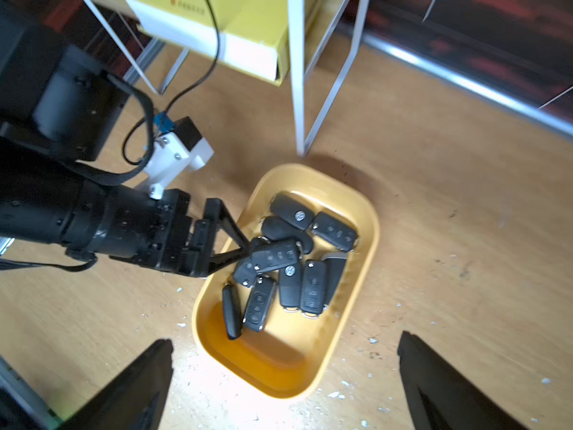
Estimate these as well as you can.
### Identify the one closer to the camera: the yellow box at (x=259, y=357) or point (x=220, y=213).
I'd say point (x=220, y=213).

### What is the distance between the camera and point (x=414, y=86)?
Estimated at 41.0 cm.

### How far away from the viewer does point (x=112, y=100) sit?
The depth is 15.2 cm.

### whats closer to the camera point (x=486, y=407) or point (x=185, y=390)
Point (x=486, y=407) is in front.

### Work out how far point (x=422, y=53) is from the camera's viewpoint.
Somewhere near 42.7 cm.

